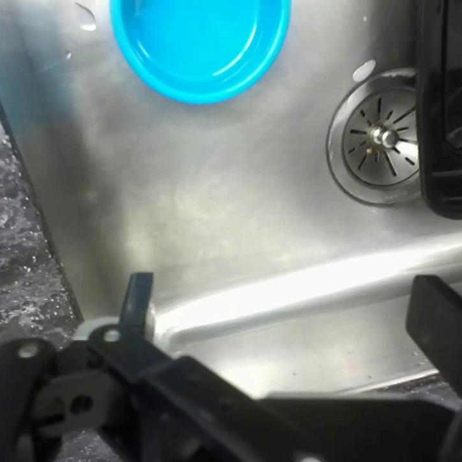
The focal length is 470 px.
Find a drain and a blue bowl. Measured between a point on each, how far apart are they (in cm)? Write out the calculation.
Drain: pixel (373, 133), depth ~ 39.8 cm
Blue bowl: pixel (199, 45), depth ~ 34.6 cm
Gap across the image ~ 15.7 cm
Depth gap = 39.8 - 34.6 = 5.2 cm
Straight-line distance = sqrt(gap across the image**2 + depth gap**2) = sqrt(15.7**2 + 5.2**2) = 16.5 cm
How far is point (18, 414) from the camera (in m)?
0.088
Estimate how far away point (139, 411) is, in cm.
9.7
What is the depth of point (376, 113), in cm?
39.1
